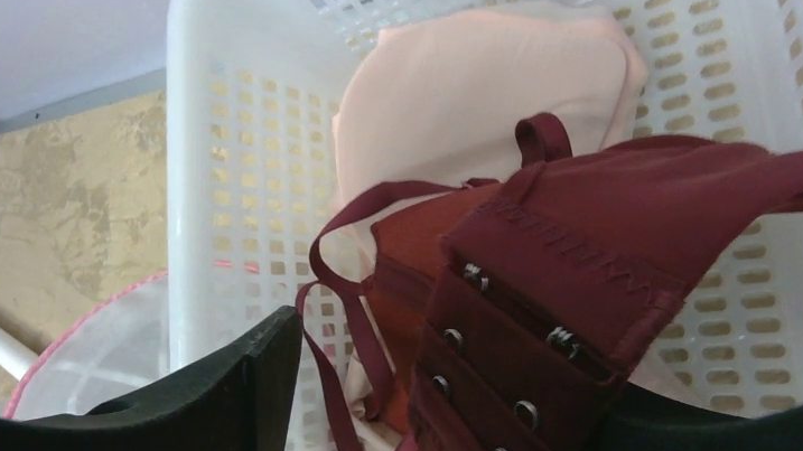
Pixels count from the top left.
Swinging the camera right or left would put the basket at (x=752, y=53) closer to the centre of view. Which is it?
right

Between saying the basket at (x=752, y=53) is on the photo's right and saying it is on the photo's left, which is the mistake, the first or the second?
the second

